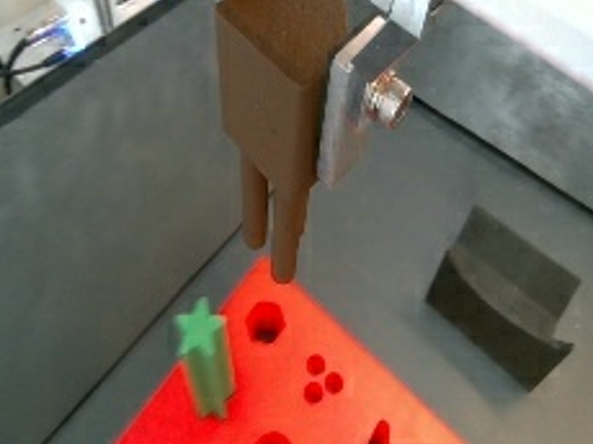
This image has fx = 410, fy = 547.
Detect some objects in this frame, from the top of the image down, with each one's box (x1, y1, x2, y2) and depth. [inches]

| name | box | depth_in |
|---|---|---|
| black curved block | [428, 209, 580, 390] | 17.8 |
| green star-shaped peg | [175, 297, 235, 418] | 11.1 |

